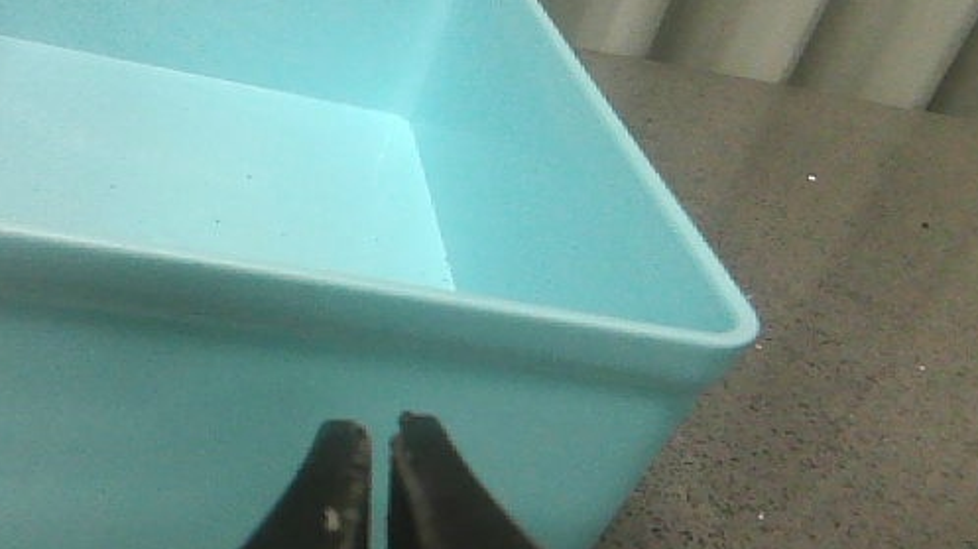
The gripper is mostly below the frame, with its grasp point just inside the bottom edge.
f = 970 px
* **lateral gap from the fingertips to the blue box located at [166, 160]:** left: 8.2 cm
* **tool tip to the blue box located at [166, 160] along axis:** 28.7 cm
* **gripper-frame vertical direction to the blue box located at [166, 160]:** down
